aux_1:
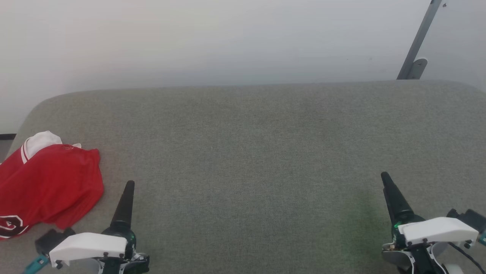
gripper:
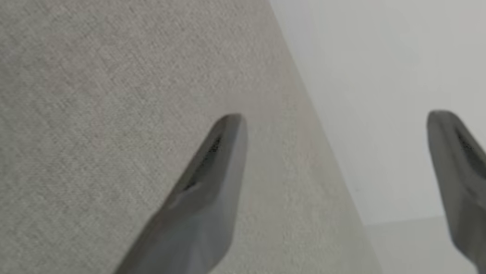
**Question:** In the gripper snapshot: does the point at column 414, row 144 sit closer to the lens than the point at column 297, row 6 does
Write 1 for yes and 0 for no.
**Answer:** 0

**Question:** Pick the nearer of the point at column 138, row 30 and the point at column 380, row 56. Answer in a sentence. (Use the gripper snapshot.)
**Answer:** Pretty sure it's the point at column 138, row 30.

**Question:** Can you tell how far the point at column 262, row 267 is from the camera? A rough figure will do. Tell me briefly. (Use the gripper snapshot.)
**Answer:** 30 cm, roughly.

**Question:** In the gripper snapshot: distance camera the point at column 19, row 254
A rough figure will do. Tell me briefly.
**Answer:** 17 cm, roughly.

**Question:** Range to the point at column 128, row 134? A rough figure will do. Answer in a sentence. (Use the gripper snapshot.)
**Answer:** That's 22 cm.

